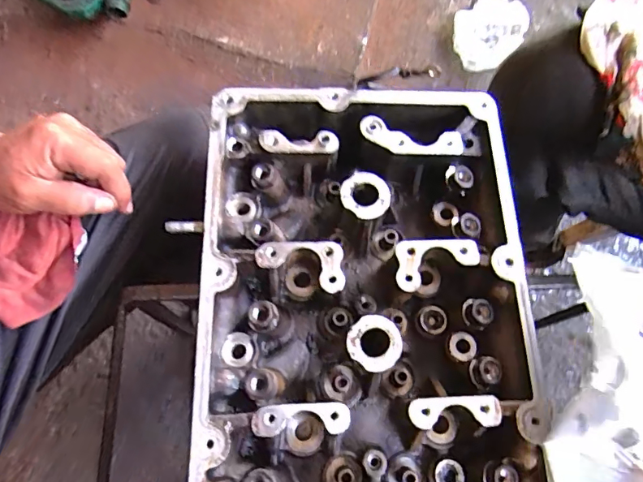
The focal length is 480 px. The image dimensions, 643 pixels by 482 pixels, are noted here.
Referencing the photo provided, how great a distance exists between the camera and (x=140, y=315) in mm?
841

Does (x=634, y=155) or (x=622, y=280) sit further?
(x=634, y=155)

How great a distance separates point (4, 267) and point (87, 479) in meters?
0.52

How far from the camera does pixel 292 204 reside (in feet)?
1.30

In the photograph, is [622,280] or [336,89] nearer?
[622,280]

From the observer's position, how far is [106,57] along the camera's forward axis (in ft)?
3.37

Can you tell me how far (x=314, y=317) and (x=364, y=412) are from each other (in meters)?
0.08

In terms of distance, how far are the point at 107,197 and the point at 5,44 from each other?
2.869ft

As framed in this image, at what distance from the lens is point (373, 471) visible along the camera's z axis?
31.5 cm

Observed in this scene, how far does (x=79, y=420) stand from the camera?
780 mm

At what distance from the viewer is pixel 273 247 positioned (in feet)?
1.08

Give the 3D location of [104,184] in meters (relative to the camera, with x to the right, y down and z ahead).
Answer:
(-0.165, -0.043, 0.375)

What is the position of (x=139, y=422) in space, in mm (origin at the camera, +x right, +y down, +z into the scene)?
(-279, 280, 759)

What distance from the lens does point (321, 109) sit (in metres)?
0.38

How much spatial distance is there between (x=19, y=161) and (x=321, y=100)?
0.731 ft

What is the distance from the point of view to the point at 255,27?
1.00 m

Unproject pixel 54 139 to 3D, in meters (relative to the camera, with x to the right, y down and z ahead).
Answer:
(-0.192, -0.074, 0.358)

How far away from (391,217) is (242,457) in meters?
0.20

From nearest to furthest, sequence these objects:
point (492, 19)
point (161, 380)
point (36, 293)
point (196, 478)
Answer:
point (196, 478), point (36, 293), point (161, 380), point (492, 19)

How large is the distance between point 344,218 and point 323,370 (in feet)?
0.39

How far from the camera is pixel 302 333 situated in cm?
36.1

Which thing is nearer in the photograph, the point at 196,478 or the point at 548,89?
the point at 196,478

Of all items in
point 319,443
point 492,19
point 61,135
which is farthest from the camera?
point 492,19
